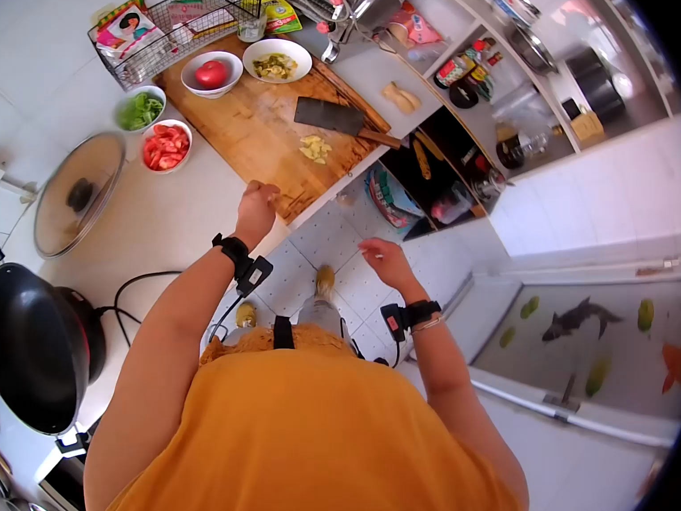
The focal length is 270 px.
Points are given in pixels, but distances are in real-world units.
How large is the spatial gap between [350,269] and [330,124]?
0.859 meters

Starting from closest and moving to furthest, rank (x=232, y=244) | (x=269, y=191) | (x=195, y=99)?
(x=232, y=244)
(x=269, y=191)
(x=195, y=99)

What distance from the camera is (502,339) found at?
3.401 feet

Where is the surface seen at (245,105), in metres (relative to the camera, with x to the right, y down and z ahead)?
(-0.219, -0.371, 0.567)

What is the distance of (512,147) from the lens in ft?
2.556

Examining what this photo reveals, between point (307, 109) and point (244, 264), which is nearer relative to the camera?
point (244, 264)

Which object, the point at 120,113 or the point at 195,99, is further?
the point at 195,99

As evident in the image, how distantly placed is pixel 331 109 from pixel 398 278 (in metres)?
0.477

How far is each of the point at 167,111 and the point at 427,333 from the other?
2.436ft

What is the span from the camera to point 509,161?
83.8cm

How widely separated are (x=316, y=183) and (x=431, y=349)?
1.391 ft

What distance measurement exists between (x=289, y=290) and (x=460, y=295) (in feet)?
3.389

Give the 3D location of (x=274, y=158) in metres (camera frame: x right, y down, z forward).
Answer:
(-0.144, -0.222, 0.582)

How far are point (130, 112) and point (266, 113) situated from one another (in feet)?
1.117

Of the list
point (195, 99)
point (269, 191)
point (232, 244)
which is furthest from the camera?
point (195, 99)

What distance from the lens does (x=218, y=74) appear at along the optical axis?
0.490m

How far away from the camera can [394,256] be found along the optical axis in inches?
18.43

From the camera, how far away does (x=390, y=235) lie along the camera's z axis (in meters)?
1.497

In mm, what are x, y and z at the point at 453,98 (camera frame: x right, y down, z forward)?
(420, -545, 790)

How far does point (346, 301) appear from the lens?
4.514 ft

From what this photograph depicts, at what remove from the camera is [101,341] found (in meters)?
0.420

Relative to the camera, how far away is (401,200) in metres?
1.203
